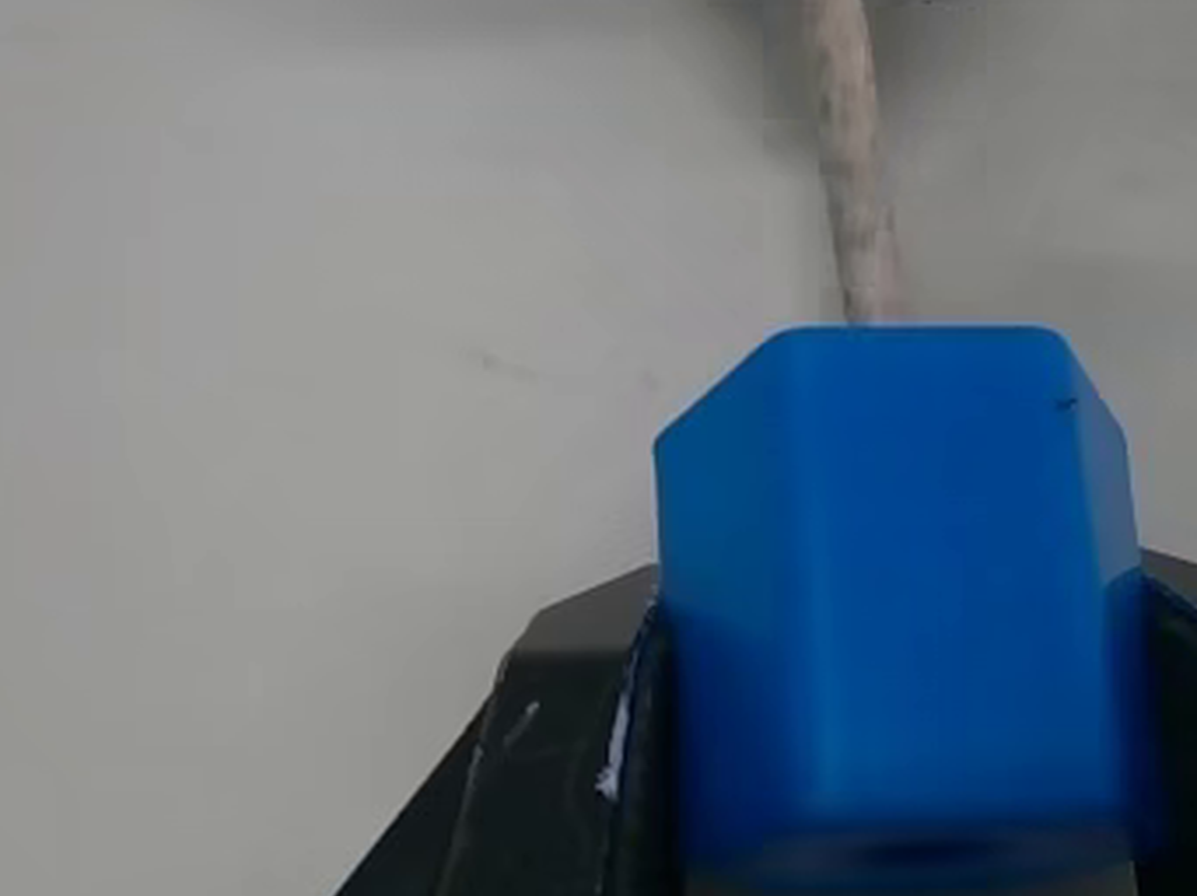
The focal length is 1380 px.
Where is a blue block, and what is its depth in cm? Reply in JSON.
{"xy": [897, 512], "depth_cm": 7.4}
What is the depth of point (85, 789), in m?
0.095
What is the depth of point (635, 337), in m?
0.110
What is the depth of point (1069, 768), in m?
0.071
